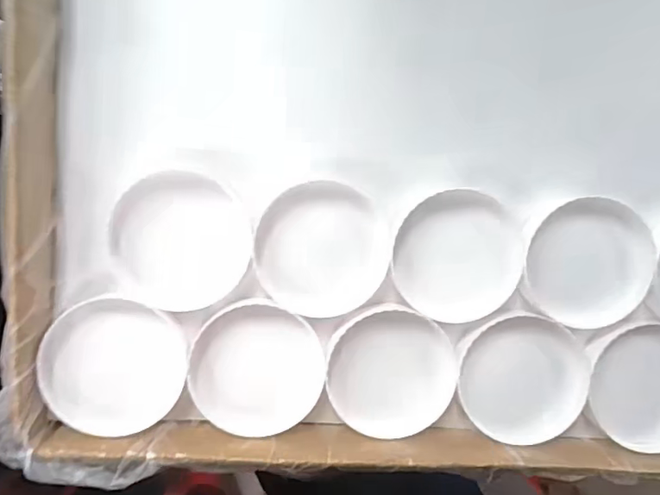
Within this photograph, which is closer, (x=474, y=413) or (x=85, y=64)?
(x=85, y=64)

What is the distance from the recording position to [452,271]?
31.1cm

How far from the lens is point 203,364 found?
0.303 metres

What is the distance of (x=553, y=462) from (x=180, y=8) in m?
0.338

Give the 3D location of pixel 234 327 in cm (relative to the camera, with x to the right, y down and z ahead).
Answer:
(-5.7, 4.7, 30.7)

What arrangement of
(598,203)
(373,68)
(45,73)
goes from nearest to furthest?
(45,73), (598,203), (373,68)

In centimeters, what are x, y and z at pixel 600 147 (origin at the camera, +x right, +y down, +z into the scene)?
(17.4, -6.4, 33.6)

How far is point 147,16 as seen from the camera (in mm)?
287

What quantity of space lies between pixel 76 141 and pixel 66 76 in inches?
1.37

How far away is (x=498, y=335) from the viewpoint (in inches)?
12.75

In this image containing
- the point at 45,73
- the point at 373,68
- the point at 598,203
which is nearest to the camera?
the point at 45,73

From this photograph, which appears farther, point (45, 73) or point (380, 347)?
point (380, 347)

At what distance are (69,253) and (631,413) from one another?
0.346m

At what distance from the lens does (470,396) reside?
318 mm

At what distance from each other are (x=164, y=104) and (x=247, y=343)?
0.147 m

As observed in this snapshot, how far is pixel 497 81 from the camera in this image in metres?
0.348

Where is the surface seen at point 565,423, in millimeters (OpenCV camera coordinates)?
(141, 106, 313)

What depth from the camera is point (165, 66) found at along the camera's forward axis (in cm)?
29.4

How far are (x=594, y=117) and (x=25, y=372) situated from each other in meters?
0.371

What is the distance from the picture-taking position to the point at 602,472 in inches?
12.00

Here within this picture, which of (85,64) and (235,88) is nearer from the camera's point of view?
(85,64)

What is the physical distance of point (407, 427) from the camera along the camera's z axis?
1.014 feet

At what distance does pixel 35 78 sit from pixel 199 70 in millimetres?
87
